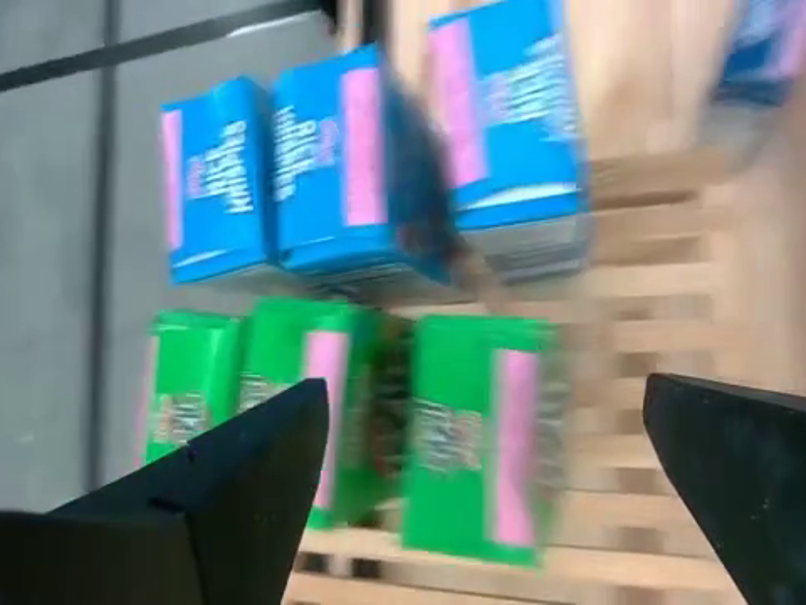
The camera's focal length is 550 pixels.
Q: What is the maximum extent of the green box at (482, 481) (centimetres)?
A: Best guess, 6.7 centimetres.
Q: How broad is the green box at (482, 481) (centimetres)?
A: That'd be about 4.3 centimetres.
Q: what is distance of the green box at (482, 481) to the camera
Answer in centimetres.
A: Estimated at 15.0 centimetres.
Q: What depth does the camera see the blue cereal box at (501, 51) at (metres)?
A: 0.163 metres, roughly.
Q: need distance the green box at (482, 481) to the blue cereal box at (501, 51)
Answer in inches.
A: That's roughly 5.0 inches.
